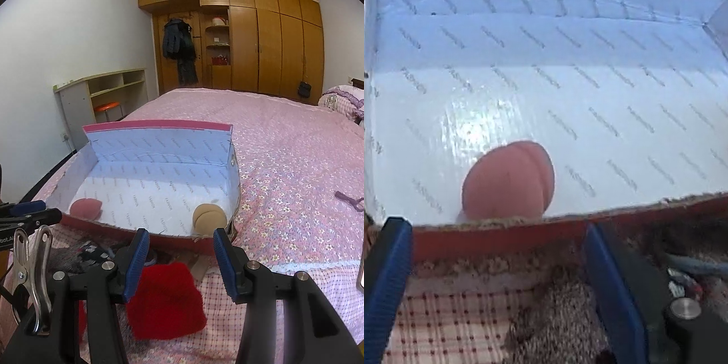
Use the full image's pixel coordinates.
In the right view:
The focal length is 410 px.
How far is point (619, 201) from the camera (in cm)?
20.2
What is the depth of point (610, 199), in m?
0.201
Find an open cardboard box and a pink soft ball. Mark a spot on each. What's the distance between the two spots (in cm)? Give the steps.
Open cardboard box: at (567, 61), depth ≈ 25.8 cm
Pink soft ball: at (508, 181), depth ≈ 16.4 cm
Difference across the image ≈ 7.5 cm
Depth difference = 25.8 − 16.4 = 9.4 cm
Straight-line distance = √(difference across the image² + depth difference²) = √(7.5² + 9.4²) = 12.0 cm
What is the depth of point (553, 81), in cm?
24.5
